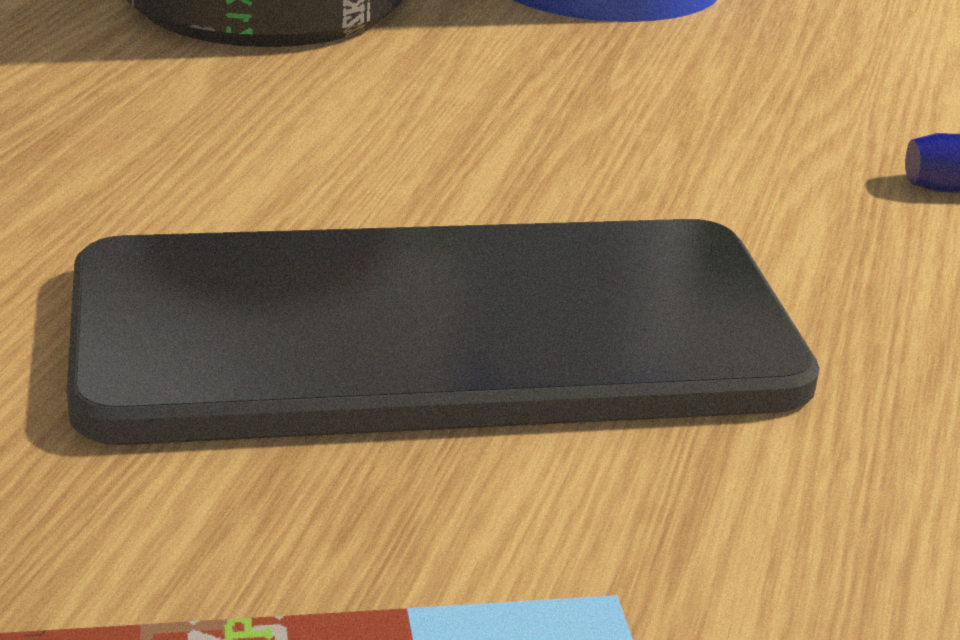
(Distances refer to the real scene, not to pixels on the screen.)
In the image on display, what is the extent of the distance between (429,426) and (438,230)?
67mm

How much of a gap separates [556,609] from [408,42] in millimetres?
268

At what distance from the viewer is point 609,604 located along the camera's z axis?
26.2 centimetres

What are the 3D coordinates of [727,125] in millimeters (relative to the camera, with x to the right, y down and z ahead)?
(65, -51, 459)

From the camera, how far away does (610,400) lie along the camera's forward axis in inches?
12.99

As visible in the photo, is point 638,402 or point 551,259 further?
point 551,259

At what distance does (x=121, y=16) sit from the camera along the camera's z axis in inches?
19.77

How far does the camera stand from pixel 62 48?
18.86 inches

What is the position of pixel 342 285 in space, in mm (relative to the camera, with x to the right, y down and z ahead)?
(-28, -7, 357)

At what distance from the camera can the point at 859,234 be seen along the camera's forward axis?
1.340 feet

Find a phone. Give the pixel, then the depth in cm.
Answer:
(424,330), 34.4 cm

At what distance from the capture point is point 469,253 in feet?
1.22

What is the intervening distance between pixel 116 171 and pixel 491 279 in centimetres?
10.7

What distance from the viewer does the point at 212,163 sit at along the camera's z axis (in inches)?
16.62

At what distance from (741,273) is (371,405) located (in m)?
0.09

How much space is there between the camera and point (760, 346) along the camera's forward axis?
0.34 meters

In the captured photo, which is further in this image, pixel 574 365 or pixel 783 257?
pixel 783 257

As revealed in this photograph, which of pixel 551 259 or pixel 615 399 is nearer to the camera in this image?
pixel 615 399
